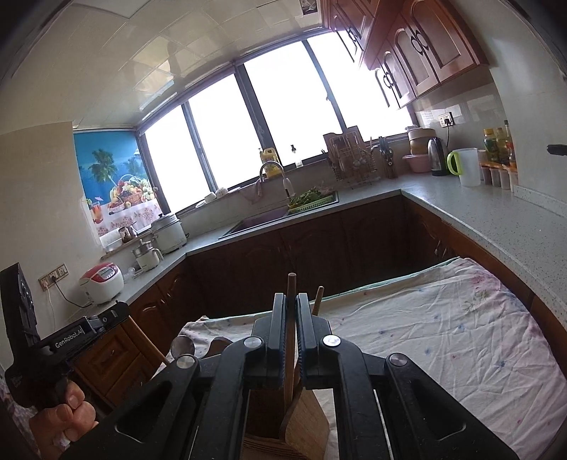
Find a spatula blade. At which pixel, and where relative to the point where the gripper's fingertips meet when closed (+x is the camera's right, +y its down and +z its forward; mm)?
(218,345), offset (-70, 65, 61)

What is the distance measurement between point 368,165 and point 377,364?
4.869 feet

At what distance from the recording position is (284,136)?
1.715 meters

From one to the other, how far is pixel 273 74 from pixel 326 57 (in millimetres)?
504

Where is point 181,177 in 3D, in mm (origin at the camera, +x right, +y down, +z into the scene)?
(-1114, -691, 2028)

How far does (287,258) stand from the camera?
1.288 metres

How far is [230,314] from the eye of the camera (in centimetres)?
154.2

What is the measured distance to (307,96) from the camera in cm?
155.7

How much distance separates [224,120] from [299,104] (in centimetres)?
71.5

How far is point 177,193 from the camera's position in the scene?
6.910 feet

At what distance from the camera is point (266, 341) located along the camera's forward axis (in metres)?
0.081

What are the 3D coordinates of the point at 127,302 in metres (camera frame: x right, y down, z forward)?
(-0.830, 0.306, 0.873)

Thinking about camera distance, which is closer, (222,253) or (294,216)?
(294,216)

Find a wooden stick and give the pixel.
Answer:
(291, 286)

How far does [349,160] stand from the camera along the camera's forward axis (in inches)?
53.11

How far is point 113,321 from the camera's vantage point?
15.9 cm

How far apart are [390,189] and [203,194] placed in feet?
5.702

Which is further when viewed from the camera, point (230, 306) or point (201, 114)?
point (201, 114)

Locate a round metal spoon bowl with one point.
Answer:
(181,347)

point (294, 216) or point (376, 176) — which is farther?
point (376, 176)
